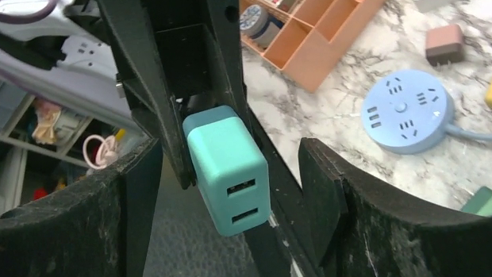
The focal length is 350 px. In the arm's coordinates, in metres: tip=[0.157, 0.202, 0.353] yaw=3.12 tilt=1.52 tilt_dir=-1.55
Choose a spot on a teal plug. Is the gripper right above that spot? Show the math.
Teal plug: pixel (227, 157)
Spot straight below the gripper: (231, 142)
Error right in the image: about 0.003 m
Error up in the image: about -0.011 m
Image right, in the arm's axes = (cos(yaw), sin(yaw)) = (cos(3.12), sin(3.12)) = (-1.000, 0.022)
Image up, in the arm's axes = (-sin(yaw), cos(yaw)) = (-0.022, -1.000)
Move = error right * image right + error up * image up = 0.003 * (-1.000, 0.022) + (-0.011) * (-0.022, -1.000) = (-0.003, 0.011) m
Target = tip + move = (0.157, 0.202) + (-0.003, 0.011) = (0.154, 0.213) m
Distance to move = sqrt((-0.003)^2 + 0.011^2) = 0.011 m
Lined up (within 0.02 m)? 0.011 < 0.02, so yes
